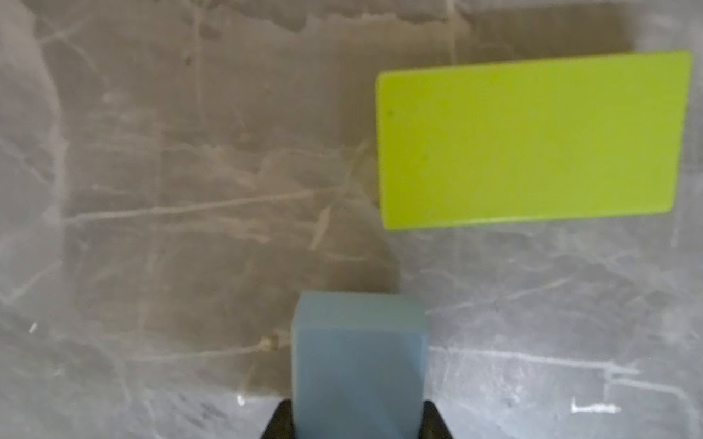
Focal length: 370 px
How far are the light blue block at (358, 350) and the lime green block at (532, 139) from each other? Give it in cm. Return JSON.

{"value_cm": 5}

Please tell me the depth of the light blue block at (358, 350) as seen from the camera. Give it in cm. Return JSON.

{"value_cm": 8}

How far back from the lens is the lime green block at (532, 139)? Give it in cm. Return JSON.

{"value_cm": 7}

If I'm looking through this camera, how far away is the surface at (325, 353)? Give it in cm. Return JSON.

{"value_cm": 8}

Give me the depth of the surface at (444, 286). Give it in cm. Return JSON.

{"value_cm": 10}

